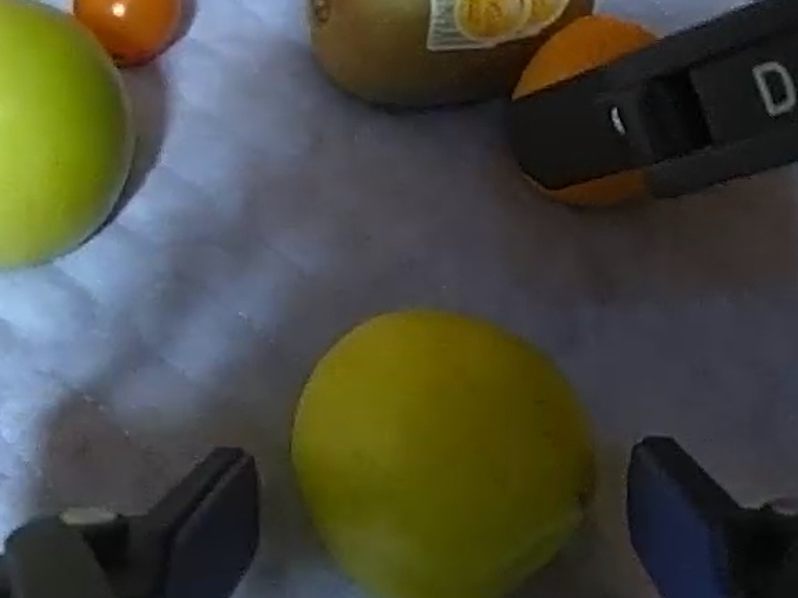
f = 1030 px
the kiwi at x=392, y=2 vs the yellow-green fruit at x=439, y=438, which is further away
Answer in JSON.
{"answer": "kiwi"}
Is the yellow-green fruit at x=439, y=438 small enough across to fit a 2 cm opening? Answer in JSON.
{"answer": false}
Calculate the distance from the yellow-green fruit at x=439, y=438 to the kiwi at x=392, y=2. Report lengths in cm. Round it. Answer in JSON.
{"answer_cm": 10}
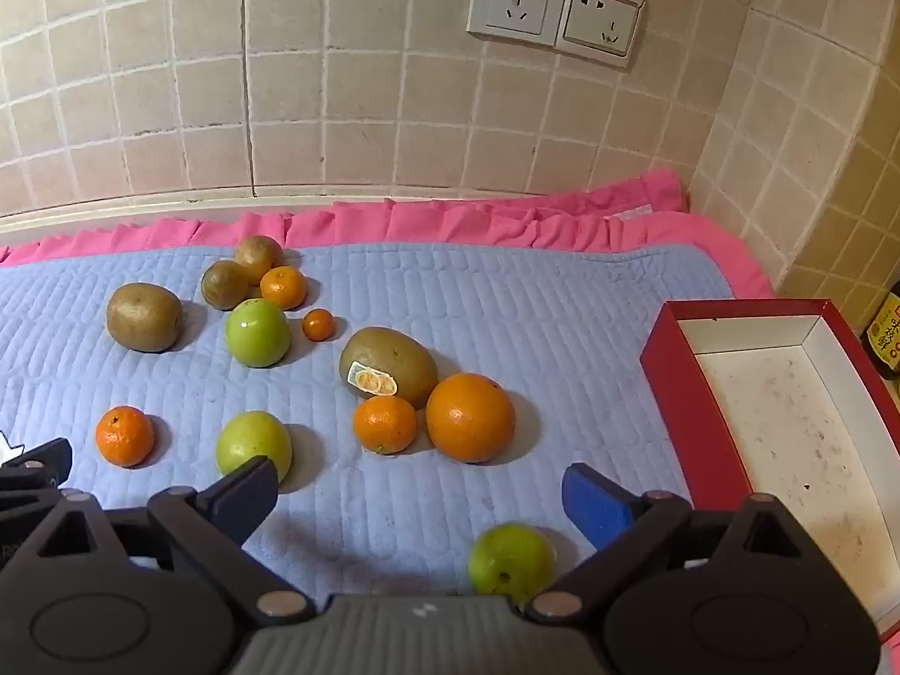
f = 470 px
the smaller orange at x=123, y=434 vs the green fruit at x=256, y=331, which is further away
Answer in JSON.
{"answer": "green fruit"}
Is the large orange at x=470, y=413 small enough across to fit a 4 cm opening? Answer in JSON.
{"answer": false}
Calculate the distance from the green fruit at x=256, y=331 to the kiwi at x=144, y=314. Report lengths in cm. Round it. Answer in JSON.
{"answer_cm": 10}
